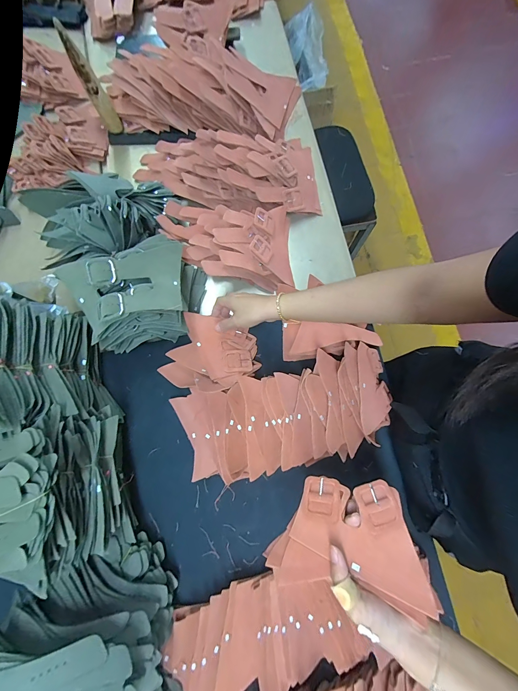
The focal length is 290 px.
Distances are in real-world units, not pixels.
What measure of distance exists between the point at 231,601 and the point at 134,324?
1.563ft

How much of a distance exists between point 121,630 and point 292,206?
0.761 m

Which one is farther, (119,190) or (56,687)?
(119,190)

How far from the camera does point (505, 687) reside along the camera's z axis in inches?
10.52

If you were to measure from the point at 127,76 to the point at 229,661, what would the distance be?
111.0cm

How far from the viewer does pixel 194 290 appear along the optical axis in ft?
2.072

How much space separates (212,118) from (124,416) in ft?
2.217

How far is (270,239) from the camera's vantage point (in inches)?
24.61

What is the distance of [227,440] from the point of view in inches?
19.45

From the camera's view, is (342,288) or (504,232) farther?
(504,232)

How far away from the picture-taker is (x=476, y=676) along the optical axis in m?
0.274

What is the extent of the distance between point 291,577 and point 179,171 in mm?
745

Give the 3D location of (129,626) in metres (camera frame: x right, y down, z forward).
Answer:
(-0.171, 0.371, 0.386)

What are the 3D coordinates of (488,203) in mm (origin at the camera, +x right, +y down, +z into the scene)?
(1171, -724, 1487)

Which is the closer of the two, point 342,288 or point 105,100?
point 342,288

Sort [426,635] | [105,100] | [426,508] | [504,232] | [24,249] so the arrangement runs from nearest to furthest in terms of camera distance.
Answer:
1. [426,635]
2. [426,508]
3. [105,100]
4. [24,249]
5. [504,232]

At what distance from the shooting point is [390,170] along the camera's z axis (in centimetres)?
152.1

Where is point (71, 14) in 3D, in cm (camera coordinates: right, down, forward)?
(-49.0, -86.4, 76.3)

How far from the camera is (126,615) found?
383 mm

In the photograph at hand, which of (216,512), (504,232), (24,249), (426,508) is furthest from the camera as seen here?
(504,232)

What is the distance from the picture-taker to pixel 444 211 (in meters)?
1.518

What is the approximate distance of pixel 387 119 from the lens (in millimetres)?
1567

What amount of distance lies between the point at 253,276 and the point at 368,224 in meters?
0.555
